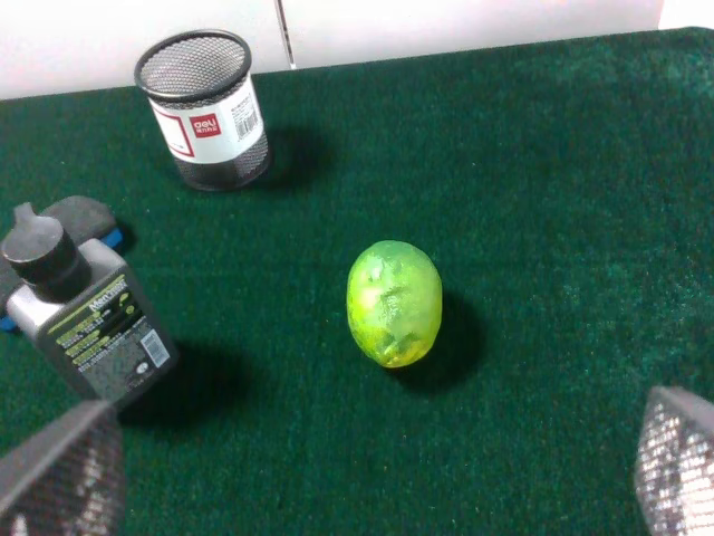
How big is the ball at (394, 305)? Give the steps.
Physical size: about 8.0 cm
Edge pixels: (394, 240), (394, 367)
Apparent size = 367 - 240 = 127 px
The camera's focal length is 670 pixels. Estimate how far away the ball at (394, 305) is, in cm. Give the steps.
Distance from the camera = focal length * physical size / apparent size = 670 * 8.0 / 127 = 42.2 cm
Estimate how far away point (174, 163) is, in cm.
59.1
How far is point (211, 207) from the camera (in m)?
0.549
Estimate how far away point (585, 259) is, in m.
0.471
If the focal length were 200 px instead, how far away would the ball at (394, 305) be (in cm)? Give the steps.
Distance from the camera = focal length * physical size / apparent size = 200 * 8.0 / 127 = 12.6 cm
